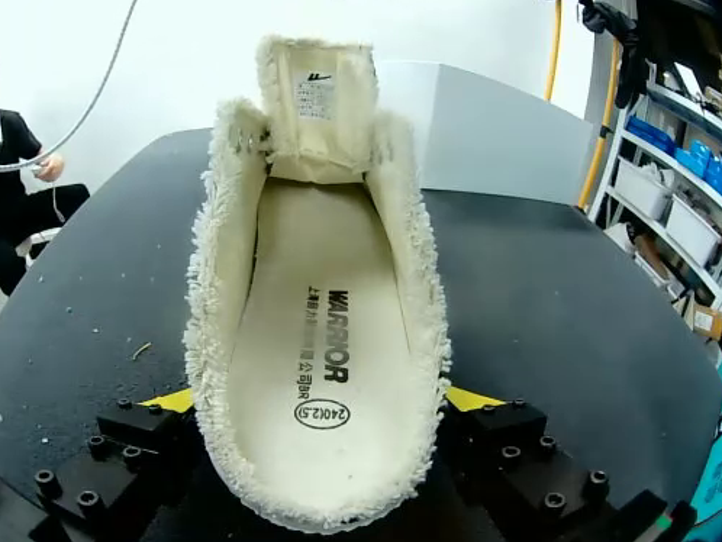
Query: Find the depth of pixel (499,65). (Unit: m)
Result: I'd say 1.118m.
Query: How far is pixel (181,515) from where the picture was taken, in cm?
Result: Depth: 6.9cm.
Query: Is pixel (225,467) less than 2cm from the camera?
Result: Nope
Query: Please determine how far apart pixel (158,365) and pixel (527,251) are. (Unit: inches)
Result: approx 11.2in
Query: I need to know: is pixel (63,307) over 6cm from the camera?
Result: Yep
